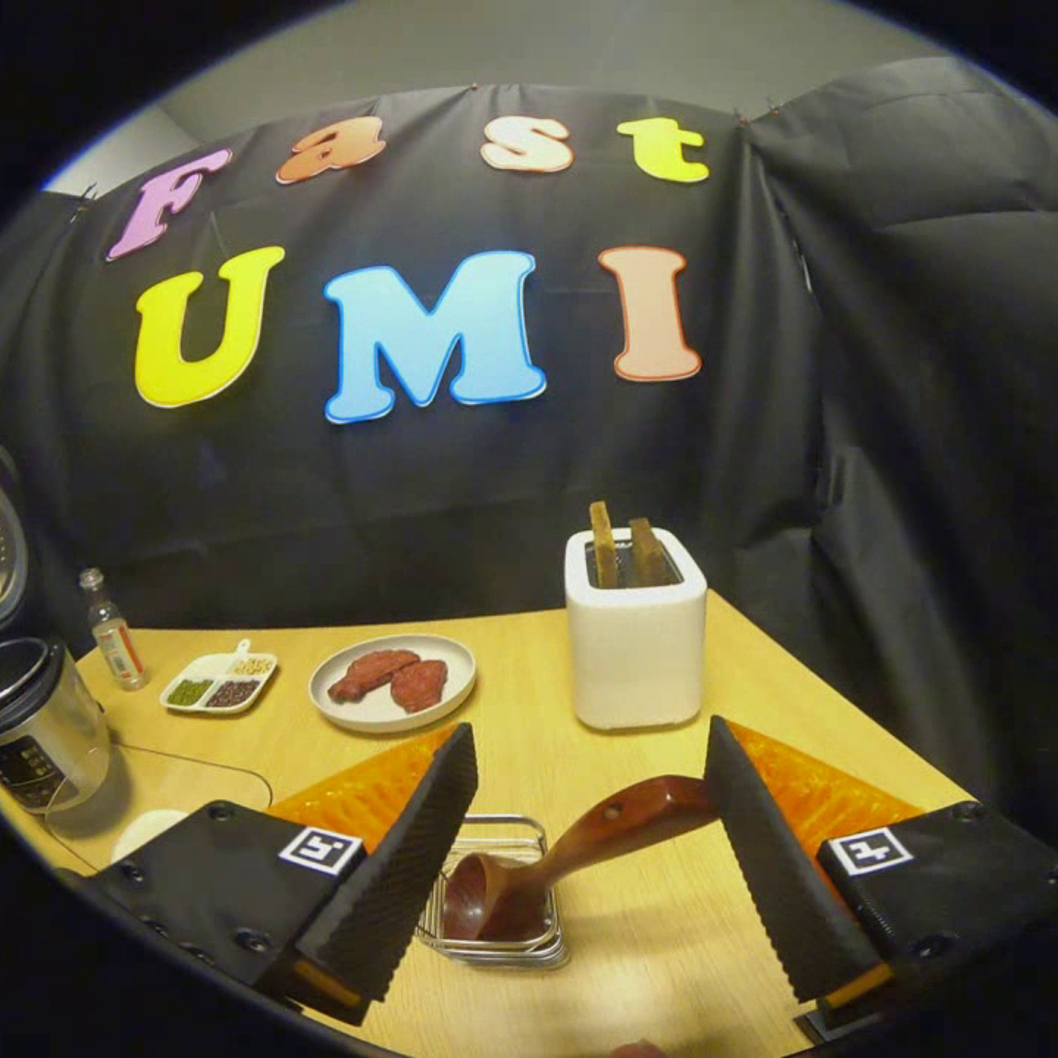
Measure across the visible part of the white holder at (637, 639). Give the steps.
Actual size: about 11.6 cm
Opposite edges: (568, 631), (704, 628)
Apparent size = sqrt((704 - 568)^2 + (631 - 628)^2) = 136 px
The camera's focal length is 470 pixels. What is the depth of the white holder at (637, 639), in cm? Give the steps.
Distance = focal length * actual size / apparent size = 470 * 11.6 / 136 = 40.1 cm
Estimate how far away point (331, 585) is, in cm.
70.1
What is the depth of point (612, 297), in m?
0.74
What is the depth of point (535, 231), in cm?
67.4
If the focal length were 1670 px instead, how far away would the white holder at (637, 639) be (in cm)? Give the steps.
Distance = focal length * actual size / apparent size = 1670 * 11.6 / 136 = 142.4 cm
